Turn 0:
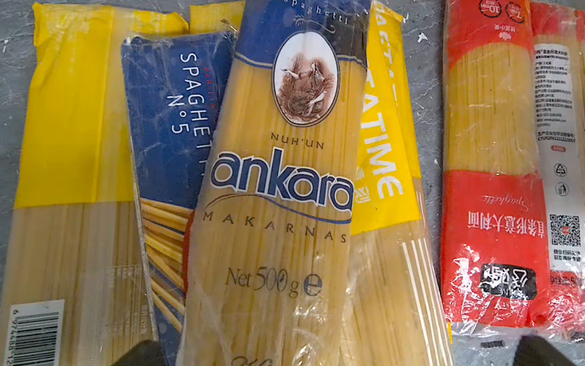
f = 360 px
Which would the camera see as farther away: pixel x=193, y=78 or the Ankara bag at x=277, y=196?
Pixel x=193, y=78.

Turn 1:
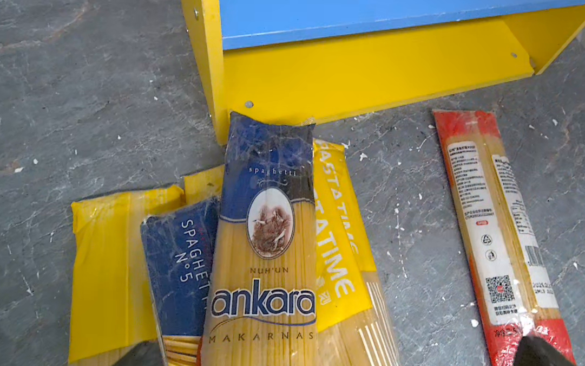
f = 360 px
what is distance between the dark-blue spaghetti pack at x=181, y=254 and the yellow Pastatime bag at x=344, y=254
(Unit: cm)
13.1 cm.

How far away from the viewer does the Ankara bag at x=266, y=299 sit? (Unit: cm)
27.3 cm.

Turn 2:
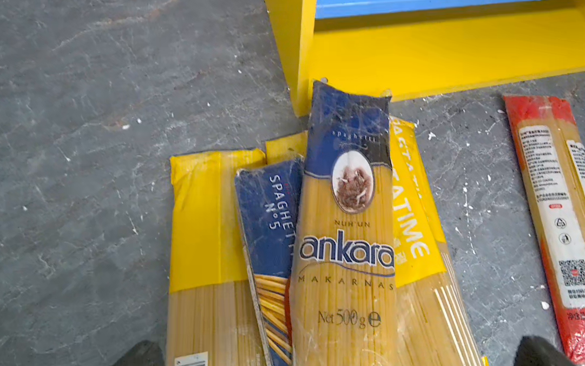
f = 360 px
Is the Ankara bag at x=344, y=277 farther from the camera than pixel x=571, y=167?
No.

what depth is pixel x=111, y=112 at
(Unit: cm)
41.9 cm.

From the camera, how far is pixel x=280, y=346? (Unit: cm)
27.1 cm.

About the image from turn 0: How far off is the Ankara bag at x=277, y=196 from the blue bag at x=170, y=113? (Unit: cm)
7.5 cm.

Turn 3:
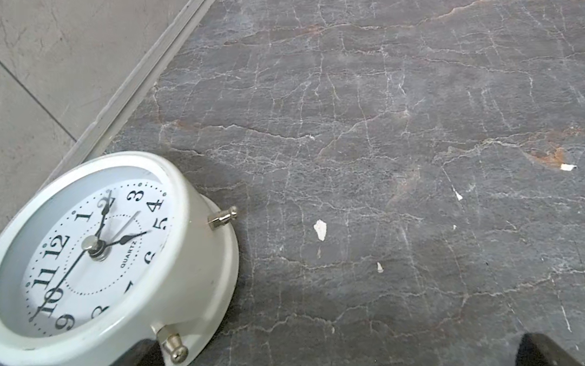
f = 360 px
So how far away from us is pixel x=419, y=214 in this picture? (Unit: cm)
17.5 cm.

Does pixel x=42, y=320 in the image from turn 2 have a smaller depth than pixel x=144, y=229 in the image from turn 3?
No.

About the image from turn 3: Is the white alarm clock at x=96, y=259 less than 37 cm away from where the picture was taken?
Yes.

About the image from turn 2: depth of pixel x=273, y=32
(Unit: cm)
47.4 cm.

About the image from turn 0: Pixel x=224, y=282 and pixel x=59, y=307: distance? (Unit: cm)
9.6 cm.

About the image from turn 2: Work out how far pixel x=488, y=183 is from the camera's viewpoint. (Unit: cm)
39.5 cm.

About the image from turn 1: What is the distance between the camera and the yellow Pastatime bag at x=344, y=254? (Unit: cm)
31.5 cm.

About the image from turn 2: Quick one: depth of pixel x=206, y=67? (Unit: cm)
45.1 cm.

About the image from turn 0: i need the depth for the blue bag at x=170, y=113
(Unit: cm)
20.5 cm.

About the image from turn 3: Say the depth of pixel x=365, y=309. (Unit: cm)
15.8 cm.

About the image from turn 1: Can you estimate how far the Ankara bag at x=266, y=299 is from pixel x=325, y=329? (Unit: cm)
5.5 cm.

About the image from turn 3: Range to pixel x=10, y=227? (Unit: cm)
16.4 cm.

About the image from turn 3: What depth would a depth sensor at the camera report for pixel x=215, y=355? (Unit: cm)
16.3 cm.

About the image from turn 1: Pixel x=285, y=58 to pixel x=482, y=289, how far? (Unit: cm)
34.1 cm.

